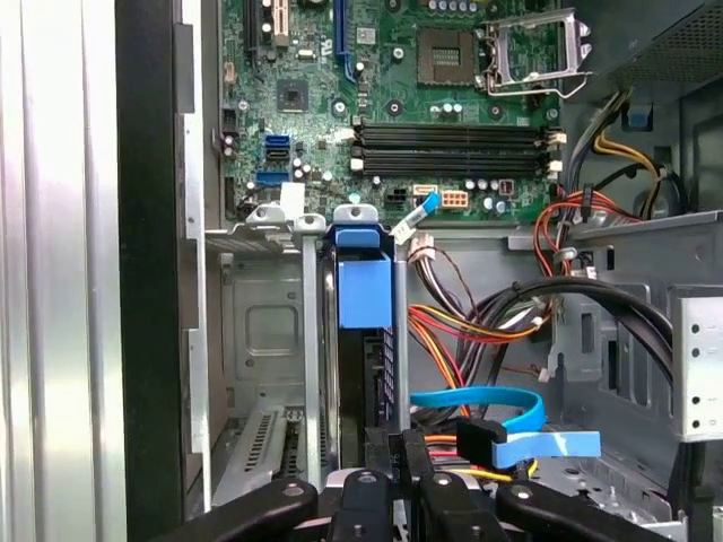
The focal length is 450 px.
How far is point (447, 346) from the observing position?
0.295m

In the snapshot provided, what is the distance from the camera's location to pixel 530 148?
32.1 centimetres

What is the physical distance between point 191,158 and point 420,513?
0.436 ft

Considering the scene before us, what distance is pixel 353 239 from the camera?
16.8cm

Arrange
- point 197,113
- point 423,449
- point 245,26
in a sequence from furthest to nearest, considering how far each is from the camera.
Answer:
point 245,26 → point 197,113 → point 423,449

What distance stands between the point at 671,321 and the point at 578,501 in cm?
14.1

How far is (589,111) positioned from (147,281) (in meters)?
0.338

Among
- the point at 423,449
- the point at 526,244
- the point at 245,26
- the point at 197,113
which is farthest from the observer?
the point at 526,244

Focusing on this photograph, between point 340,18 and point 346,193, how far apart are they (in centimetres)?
11.9

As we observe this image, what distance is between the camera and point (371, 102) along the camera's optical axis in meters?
0.314

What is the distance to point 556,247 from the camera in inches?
12.28

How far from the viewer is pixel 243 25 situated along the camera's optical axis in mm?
300

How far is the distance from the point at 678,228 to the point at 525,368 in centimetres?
15.6

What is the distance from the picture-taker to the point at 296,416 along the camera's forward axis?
30.5cm

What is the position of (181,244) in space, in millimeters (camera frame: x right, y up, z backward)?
(-62, 11, -153)

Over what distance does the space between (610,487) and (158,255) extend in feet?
0.788

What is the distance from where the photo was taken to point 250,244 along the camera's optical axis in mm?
248

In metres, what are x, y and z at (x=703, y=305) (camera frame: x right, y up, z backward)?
(0.142, -0.012, -0.184)

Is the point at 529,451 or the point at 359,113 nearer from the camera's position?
the point at 529,451

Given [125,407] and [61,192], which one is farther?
[61,192]

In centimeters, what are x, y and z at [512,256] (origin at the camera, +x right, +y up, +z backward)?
(11.4, 1.5, -33.8)

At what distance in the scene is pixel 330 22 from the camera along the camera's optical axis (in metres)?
0.311

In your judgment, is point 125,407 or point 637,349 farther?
point 637,349
